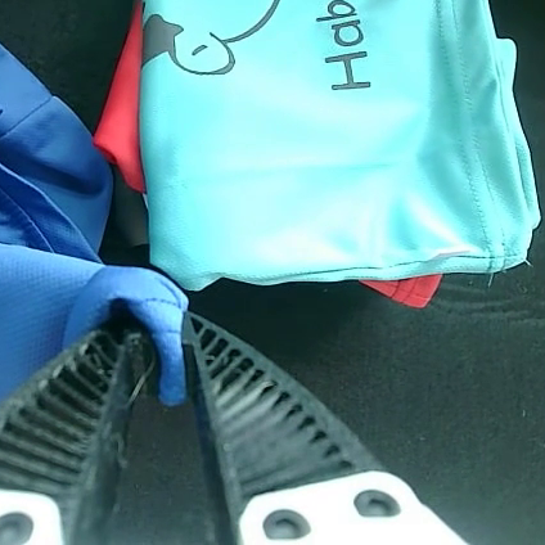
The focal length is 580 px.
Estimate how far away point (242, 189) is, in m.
0.23
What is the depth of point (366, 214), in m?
0.25
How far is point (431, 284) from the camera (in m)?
0.27
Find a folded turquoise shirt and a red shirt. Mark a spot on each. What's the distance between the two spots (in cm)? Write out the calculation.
Folded turquoise shirt: at (321, 120), depth ~ 25.2 cm
Red shirt: at (117, 134), depth ~ 24.2 cm
Offset across the image ~ 8.8 cm
Depth offset = 25.2 - 24.2 = 1.0 cm
Straight-line distance = sqrt(offset across the image**2 + depth offset**2) = sqrt(8.8**2 + 1.0**2) = 8.9 cm
